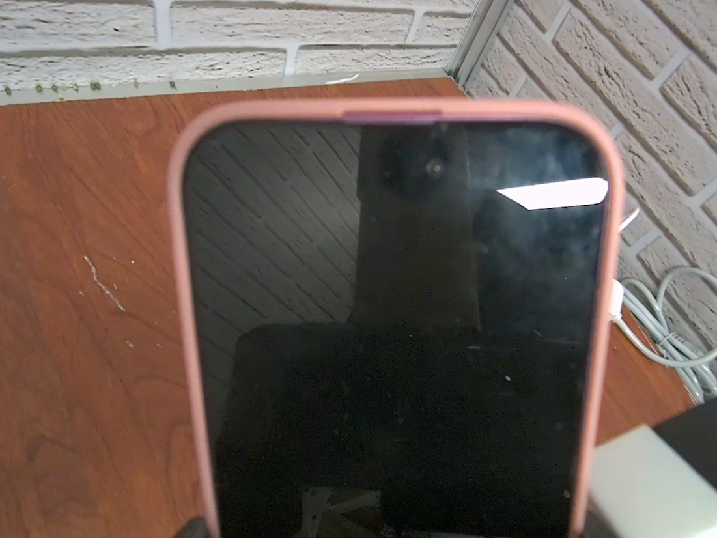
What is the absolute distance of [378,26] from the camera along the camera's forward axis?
1.764 feet

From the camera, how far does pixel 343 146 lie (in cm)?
7.0

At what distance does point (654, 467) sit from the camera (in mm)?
76

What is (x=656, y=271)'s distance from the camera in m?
0.496

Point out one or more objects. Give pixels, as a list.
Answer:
- phone [396, 352]

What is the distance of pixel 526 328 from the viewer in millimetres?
75

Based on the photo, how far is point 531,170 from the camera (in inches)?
2.67

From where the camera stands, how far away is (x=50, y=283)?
32.3 cm

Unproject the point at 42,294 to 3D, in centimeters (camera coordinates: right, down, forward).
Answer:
(-21.3, 1.7, 31.8)

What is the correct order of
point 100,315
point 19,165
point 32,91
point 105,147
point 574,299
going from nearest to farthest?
1. point 574,299
2. point 100,315
3. point 19,165
4. point 105,147
5. point 32,91

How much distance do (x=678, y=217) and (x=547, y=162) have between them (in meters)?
0.516

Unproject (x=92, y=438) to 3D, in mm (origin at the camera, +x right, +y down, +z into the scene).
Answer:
(-161, 98, 281)

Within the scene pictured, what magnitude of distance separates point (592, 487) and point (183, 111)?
0.454 m

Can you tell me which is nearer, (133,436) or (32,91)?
(133,436)

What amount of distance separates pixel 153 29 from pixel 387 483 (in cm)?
46.6

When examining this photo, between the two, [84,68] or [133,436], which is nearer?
[133,436]

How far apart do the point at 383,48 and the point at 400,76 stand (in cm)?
5.6

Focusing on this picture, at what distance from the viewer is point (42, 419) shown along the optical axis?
280 millimetres
